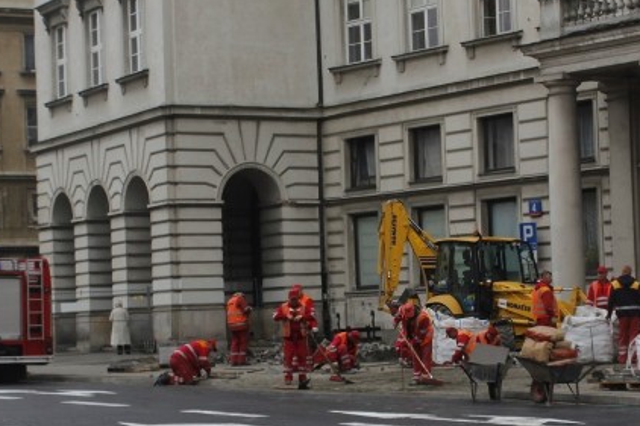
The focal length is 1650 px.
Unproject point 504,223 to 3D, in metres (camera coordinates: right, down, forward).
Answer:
(4.62, 0.26, 41.10)

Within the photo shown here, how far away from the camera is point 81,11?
50392 mm

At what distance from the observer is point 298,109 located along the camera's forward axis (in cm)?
4615

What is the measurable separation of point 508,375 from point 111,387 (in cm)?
808

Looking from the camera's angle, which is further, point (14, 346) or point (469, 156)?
point (469, 156)

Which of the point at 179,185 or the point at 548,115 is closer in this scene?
the point at 548,115

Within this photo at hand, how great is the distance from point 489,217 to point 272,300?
816 cm

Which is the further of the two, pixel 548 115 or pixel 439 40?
pixel 439 40

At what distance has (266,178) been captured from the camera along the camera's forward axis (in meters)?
46.3

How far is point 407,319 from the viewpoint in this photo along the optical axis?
27598mm

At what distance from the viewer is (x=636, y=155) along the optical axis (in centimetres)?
3601

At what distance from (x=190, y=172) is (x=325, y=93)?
4.48 metres

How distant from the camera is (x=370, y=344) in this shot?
3827 cm

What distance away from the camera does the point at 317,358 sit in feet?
98.7

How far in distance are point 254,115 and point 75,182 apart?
8128 mm

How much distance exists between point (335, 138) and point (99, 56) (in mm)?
8340

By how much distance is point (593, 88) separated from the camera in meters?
37.7

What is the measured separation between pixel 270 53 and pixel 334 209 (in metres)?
4.69

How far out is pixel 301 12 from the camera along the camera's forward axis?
4643cm

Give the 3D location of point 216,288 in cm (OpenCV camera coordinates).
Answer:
(-284, 208, 4527)

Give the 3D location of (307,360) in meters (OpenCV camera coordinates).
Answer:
(-0.22, 2.53, 28.37)
